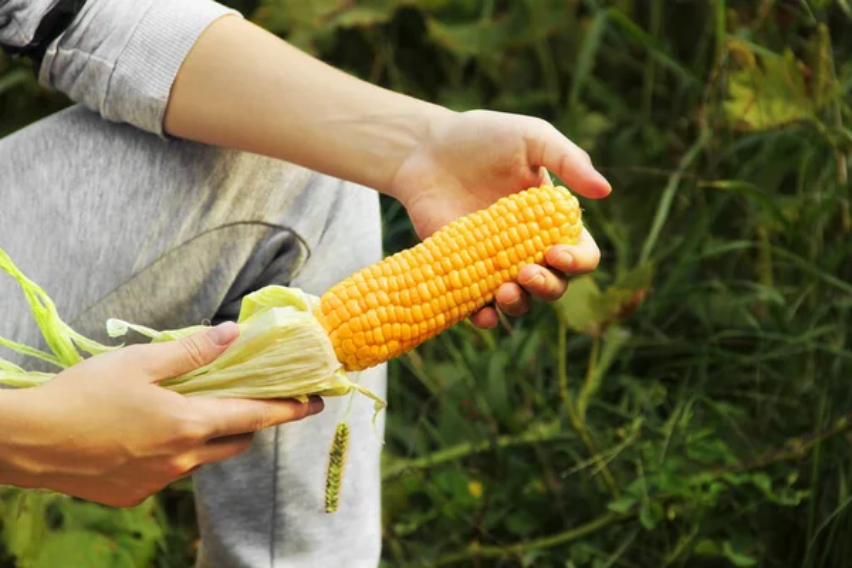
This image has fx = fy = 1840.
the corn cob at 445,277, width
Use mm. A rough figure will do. 48 millimeters
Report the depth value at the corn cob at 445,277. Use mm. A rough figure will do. 1043 millimeters
